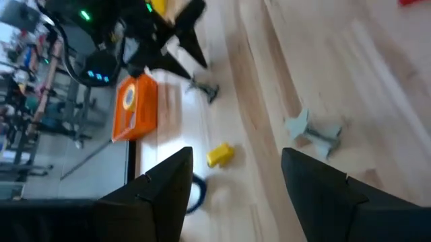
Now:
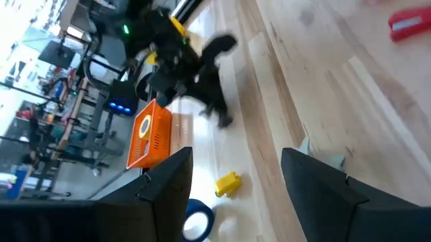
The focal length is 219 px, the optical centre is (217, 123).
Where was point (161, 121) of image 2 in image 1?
[147, 92]
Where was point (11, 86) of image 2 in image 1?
out of view
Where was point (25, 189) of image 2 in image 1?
[2, 163]
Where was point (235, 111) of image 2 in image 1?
[226, 81]
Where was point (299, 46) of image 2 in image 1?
[296, 8]
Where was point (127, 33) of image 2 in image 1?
moved
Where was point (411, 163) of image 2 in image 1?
[407, 133]
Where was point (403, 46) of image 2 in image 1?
[410, 9]
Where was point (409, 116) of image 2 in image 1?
[409, 85]
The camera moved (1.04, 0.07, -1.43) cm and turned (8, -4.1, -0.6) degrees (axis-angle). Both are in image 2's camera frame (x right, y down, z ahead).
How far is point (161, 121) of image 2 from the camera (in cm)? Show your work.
Match in image 1: (147, 92)
Lens distortion: small
Corrected for the turn = (147, 92) rotated by (-8, 4.1, 0.6) degrees = (165, 122)
Shift in x = 165 − 161 = 4 px, too small to triangulate
Depth ≈ 53.3 cm
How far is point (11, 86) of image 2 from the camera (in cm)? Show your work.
Match in image 1: out of view, so can't triangulate
Depth ≈ 327.8 cm
